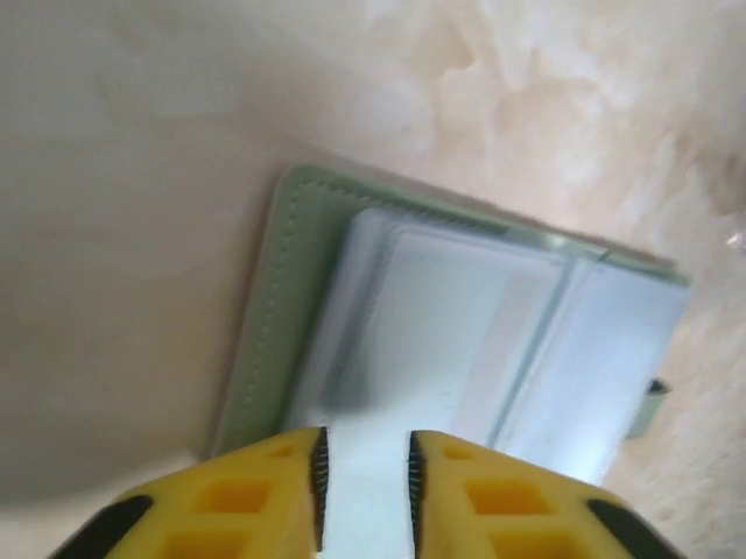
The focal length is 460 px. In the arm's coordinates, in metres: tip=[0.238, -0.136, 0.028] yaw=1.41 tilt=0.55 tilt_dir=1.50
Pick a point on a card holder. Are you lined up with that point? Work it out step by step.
Card holder: pixel (467, 338)
Spot straight below the gripper: (354, 433)
Offset right in the picture ≈ 0.030 m
Offset up in the picture ≈ 0.014 m
Picture right, in the arm's axes = (cos(yaw), sin(yaw)) = (cos(1.41), sin(1.41)) = (0.160, 0.987)
Picture up, in the arm's axes = (-sin(yaw), cos(yaw)) = (-0.987, 0.160)
Move = offset right * picture right + offset up * picture up = 0.030 * (0.160, 0.987) + 0.014 * (-0.987, 0.160) = (-0.009, 0.032) m
Target = tip + move = (0.238, -0.136) + (-0.009, 0.032) = (0.229, -0.104) m
Length of the move = sqrt((-0.009)^2 + 0.032^2) = 0.033 m
Lined up (within 0.02 m)? 0.033 >= 0.02, so no
